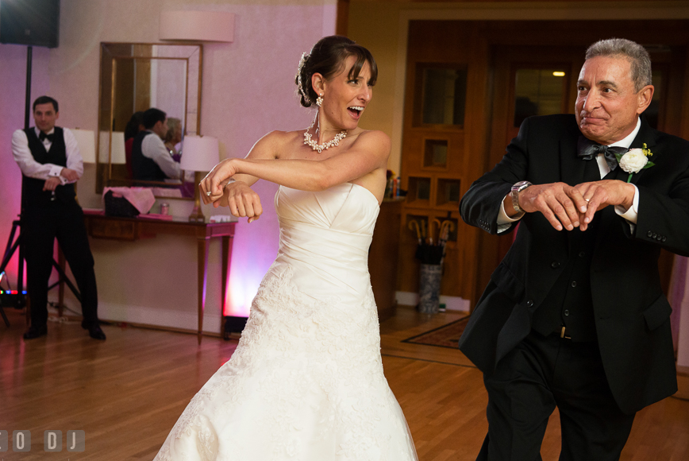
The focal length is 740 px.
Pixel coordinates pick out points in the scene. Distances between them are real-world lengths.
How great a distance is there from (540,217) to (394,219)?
214 inches

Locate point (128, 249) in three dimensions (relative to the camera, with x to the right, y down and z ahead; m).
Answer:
(-1.93, 0.17, 6.64)

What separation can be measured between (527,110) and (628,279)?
21.1 ft

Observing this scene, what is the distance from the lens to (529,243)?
2140mm

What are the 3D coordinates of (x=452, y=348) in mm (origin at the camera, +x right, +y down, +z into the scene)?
(917, 997, 6316)

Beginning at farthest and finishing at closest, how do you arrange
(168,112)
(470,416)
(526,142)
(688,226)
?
(168,112) > (470,416) > (526,142) > (688,226)

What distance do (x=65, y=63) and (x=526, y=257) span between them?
18.8 feet

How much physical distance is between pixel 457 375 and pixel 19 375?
2.96 meters

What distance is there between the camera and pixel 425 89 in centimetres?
836

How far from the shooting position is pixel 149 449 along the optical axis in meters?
3.56

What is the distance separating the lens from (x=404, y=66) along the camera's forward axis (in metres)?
8.23

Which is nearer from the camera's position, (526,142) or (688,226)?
(688,226)

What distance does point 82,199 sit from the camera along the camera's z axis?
6.76 m

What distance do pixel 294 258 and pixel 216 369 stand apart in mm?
3054

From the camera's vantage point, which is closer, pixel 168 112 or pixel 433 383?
pixel 433 383

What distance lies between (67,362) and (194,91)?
2.54 metres

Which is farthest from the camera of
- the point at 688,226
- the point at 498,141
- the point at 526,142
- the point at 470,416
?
the point at 498,141

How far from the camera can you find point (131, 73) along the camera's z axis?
652cm

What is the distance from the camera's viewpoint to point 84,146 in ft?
21.3

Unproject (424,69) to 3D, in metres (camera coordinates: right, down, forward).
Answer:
(0.89, -1.79, 8.30)

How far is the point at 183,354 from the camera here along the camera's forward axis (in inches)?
222

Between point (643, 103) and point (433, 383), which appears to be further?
point (433, 383)

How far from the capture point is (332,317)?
7.28 ft
